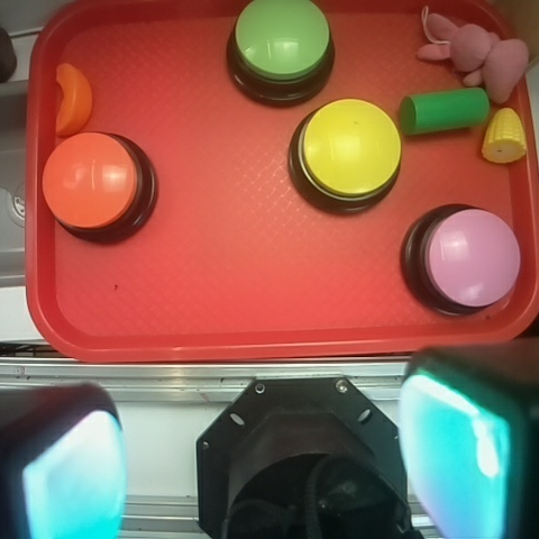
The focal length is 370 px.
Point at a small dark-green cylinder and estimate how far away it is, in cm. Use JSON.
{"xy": [442, 111], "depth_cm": 27.6}
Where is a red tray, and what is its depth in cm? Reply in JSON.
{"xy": [239, 282], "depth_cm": 30.4}
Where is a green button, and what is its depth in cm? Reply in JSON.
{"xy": [281, 40], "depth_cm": 27.5}
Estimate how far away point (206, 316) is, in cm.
30.3
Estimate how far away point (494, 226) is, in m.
0.271
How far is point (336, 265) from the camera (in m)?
0.304
